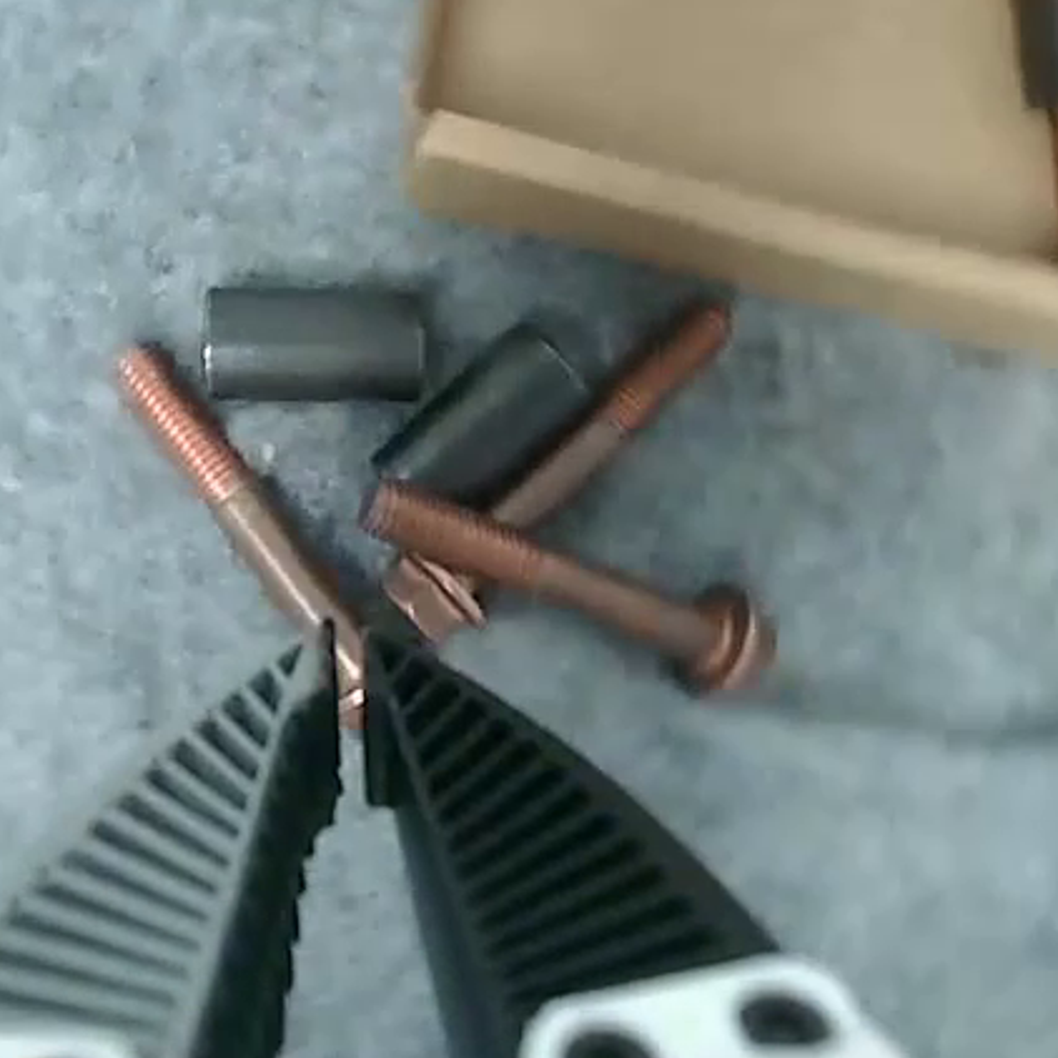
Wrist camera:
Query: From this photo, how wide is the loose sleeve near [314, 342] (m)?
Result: 0.018 meters.
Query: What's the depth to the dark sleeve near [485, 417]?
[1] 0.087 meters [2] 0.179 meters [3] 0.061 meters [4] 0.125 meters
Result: [2]
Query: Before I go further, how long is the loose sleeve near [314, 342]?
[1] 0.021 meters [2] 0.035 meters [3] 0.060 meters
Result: [2]
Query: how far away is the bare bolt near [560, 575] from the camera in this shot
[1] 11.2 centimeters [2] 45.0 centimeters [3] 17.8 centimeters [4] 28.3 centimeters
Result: [3]
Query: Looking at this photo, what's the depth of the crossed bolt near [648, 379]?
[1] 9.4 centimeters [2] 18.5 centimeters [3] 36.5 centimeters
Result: [2]
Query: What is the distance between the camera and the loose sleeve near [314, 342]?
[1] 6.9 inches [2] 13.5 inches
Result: [1]
